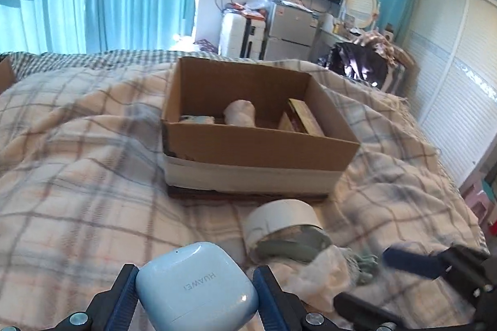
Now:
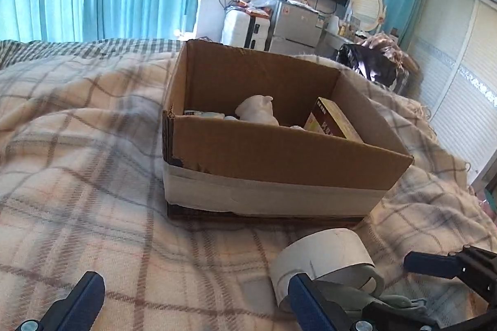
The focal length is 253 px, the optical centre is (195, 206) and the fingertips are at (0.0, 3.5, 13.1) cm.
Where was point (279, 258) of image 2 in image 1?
[247, 222]
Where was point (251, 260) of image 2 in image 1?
[228, 226]
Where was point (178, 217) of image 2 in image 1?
[176, 196]
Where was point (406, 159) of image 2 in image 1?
[356, 146]
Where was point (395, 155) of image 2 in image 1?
[346, 143]
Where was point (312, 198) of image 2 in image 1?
[277, 178]
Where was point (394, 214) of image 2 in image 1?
[356, 193]
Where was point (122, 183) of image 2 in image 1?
[134, 170]
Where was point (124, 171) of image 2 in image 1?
[135, 161]
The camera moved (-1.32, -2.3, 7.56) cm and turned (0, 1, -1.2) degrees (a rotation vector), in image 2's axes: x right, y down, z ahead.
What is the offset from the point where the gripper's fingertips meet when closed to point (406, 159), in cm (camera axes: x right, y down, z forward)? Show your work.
In image 1: (356, 146)
Lens distortion: too large to triangulate
Depth by eye ≈ 16.0 cm
Right of the camera ≈ 18.4 cm
Down from the camera ≈ -4.1 cm
Offset = (right, down, depth) − fingertips = (18.4, -4.1, 16.0) − (0.0, 3.5, 13.1) = (18.4, -7.6, 2.9) cm
Between the fingers? no
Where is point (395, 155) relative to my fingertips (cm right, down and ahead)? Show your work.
In image 1: (346, 143)
Lens distortion: too large to triangulate
Depth by eye ≈ 15.7 cm
Right of the camera ≈ 16.6 cm
Down from the camera ≈ -4.3 cm
Offset = (right, down, depth) − fingertips = (16.6, -4.3, 15.7) − (0.0, 3.5, 13.1) = (16.6, -7.8, 2.6) cm
Between the fingers? no
